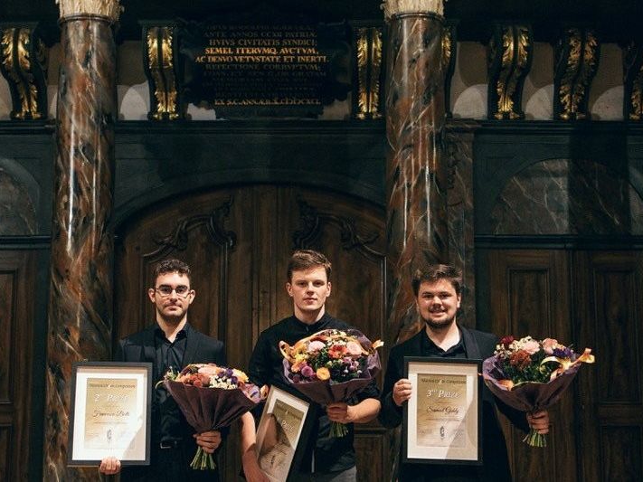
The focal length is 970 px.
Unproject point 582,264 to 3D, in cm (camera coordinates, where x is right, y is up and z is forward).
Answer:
(223, -20, 833)

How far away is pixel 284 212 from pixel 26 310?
234 cm

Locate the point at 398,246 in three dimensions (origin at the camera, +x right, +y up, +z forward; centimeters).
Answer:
(53, -4, 674)

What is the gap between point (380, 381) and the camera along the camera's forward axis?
8.25 m

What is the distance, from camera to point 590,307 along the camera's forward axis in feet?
27.1

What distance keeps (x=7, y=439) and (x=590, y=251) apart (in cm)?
517

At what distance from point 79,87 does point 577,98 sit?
4248 millimetres

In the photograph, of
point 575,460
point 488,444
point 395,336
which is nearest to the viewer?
point 488,444

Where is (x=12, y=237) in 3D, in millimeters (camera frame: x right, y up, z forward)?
(-2639, 31, 8264)

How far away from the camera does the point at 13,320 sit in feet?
26.9

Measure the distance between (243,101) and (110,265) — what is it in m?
2.20

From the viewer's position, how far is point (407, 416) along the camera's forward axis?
4.70 metres

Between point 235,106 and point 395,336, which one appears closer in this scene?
point 395,336

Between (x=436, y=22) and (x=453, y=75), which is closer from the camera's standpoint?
(x=436, y=22)

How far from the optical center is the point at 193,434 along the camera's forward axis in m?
4.83

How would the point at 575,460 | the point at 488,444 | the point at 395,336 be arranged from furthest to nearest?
the point at 575,460
the point at 395,336
the point at 488,444

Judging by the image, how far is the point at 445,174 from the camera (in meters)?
6.94

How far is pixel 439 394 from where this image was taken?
4.69m

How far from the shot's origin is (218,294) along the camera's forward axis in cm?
827

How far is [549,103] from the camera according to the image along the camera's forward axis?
8.54m

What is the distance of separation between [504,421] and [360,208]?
216 centimetres

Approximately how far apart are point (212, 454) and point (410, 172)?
2772 mm

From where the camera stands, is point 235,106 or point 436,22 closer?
point 436,22
